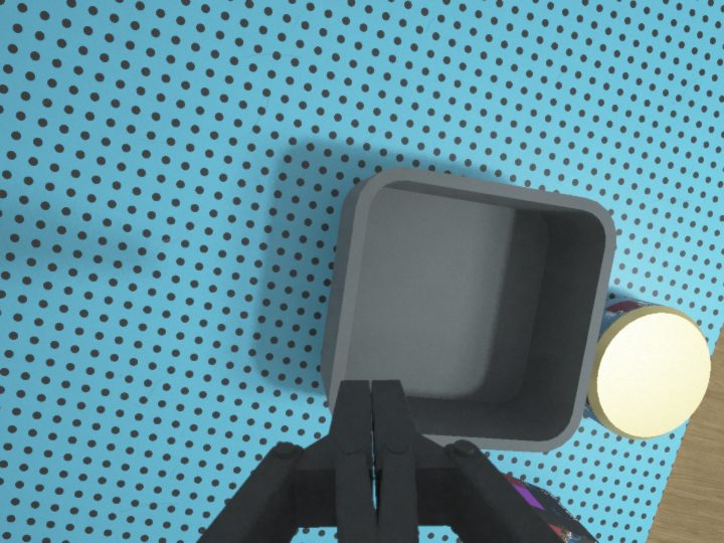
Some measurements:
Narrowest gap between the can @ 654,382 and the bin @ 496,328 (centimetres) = 1.6cm
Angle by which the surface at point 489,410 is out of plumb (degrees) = 0 deg
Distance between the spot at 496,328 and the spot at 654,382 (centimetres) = 9.7cm
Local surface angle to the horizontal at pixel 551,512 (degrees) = 90 deg
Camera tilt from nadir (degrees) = 12 deg
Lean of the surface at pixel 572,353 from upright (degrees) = 0 deg
